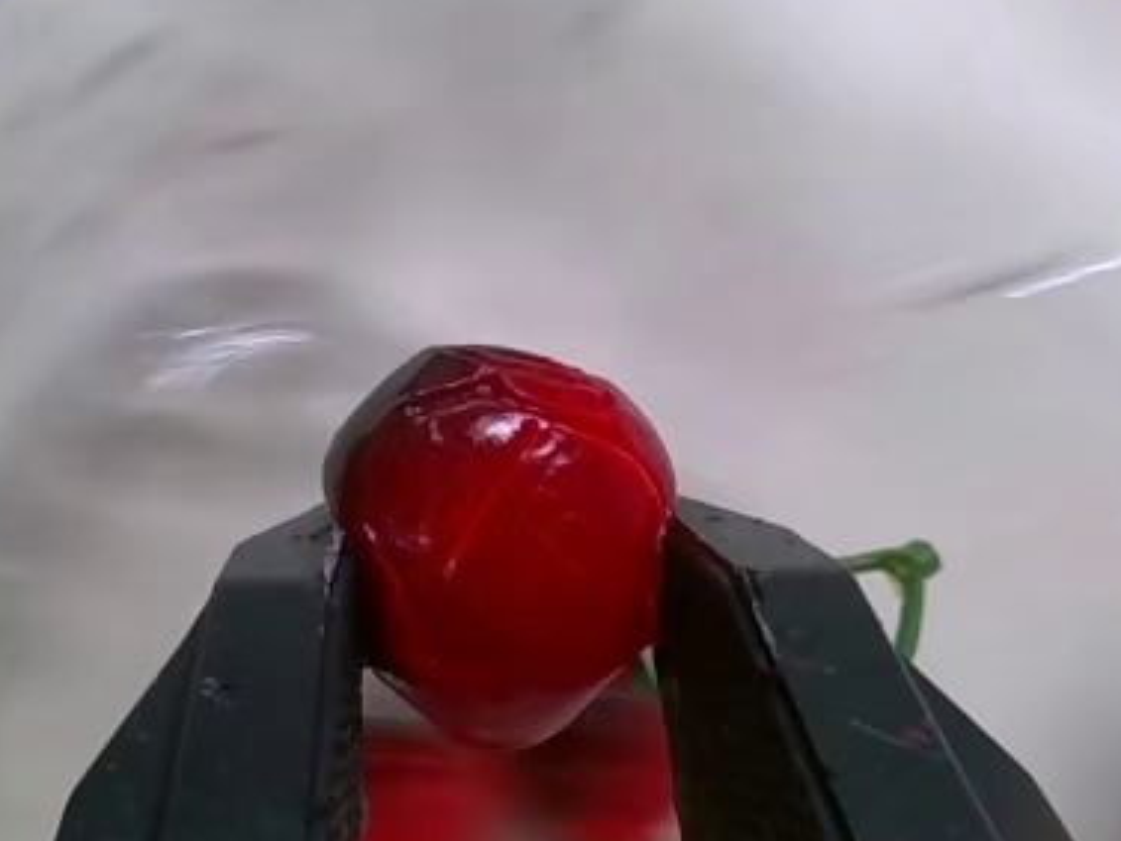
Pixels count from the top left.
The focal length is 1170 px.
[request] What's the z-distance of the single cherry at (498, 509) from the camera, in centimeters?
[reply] Approximately 8.2 cm.
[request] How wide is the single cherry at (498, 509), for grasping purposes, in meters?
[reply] About 0.025 m, judging by the image.
